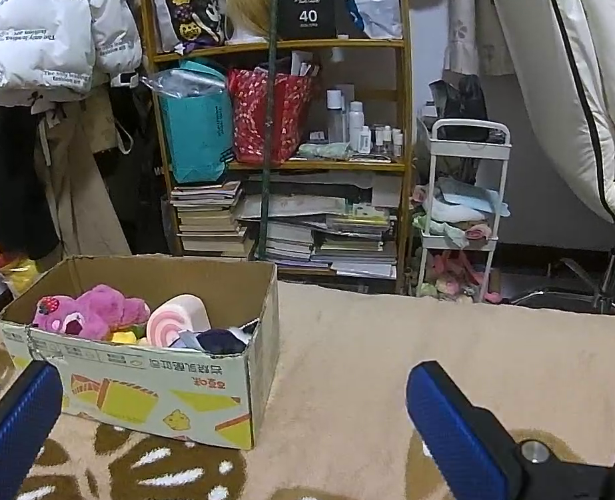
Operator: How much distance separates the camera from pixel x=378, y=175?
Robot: 1125 mm.
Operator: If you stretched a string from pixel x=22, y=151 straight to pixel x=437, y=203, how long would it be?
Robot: 1069 mm.
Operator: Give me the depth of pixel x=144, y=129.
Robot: 1183 mm.
